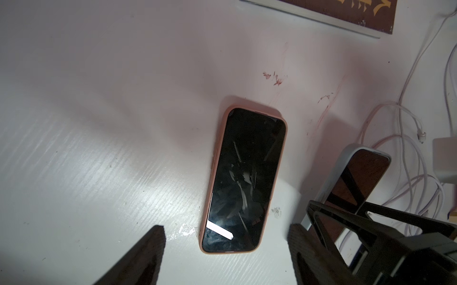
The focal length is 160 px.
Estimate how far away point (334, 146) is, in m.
0.223
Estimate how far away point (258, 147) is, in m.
0.174
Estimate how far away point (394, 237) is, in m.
0.114
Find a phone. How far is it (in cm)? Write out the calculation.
Position in the image: (250, 143)
Edges: (224, 252), (257, 111)
Size in the image = sqrt((257 - 224)^2 + (252 - 111)^2) = 145 px
Real size ≈ 15.1 cm
Distance from the camera = focal length * real size / size in the image = 160 * 15.1 / 145 = 16.7 cm
